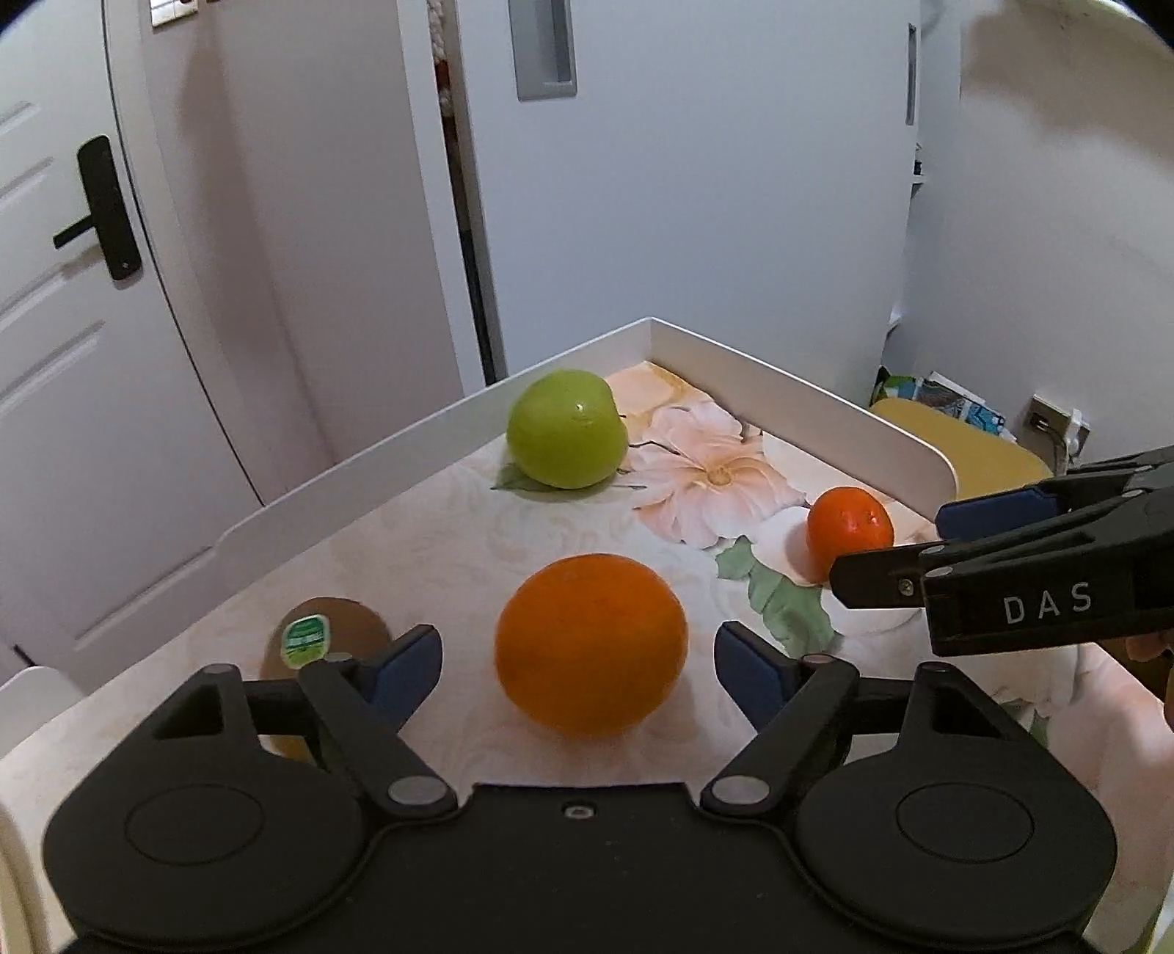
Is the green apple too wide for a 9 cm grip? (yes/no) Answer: No.
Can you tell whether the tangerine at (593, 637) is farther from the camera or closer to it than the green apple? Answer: Closer.
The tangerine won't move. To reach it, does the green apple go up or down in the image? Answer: Down.
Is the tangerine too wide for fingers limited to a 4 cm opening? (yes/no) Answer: Yes.
